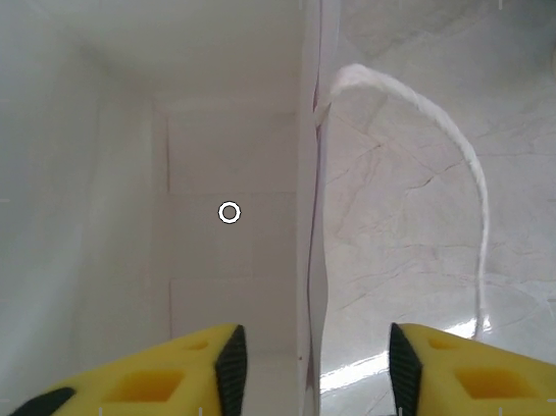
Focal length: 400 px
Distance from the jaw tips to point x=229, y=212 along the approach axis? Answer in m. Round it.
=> 0.23 m
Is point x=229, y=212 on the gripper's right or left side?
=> left
